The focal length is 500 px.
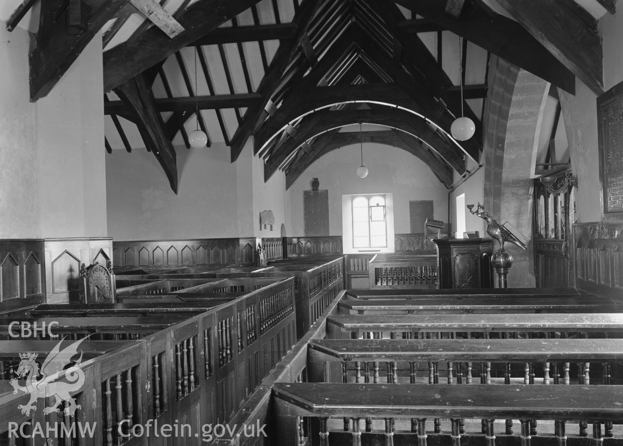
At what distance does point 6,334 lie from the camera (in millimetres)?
3152

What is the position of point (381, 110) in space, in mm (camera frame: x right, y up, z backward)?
(1754, 2819, -12398)

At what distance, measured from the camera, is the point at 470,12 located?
5.70m

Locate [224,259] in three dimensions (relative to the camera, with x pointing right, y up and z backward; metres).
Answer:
(-1.88, -0.79, -10.77)

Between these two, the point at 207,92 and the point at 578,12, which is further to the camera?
the point at 207,92

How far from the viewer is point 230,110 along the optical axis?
33.8 ft

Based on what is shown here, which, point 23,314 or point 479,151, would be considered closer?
point 23,314

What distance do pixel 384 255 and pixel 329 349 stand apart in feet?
32.5

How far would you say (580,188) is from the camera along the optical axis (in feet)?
14.7

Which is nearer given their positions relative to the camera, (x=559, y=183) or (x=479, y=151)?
(x=559, y=183)

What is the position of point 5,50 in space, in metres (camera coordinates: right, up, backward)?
(-2.65, 1.49, -4.30)

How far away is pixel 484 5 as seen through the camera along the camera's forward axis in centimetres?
561

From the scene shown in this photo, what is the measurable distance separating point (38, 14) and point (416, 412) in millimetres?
4886

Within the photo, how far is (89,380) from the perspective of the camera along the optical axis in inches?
77.6

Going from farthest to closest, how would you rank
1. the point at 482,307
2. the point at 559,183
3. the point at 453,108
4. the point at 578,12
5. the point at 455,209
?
1. the point at 455,209
2. the point at 453,108
3. the point at 559,183
4. the point at 578,12
5. the point at 482,307

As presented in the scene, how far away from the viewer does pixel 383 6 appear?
7.62 m

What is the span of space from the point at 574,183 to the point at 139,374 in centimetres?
416

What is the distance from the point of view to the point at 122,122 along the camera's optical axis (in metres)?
10.8

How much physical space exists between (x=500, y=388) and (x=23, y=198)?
4.41m

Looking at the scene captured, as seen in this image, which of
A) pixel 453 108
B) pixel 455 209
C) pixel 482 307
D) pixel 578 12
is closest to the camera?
pixel 482 307

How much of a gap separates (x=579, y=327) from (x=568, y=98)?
3.02 metres

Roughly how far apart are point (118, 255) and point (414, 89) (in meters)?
7.28

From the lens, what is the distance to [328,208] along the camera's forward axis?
15586mm
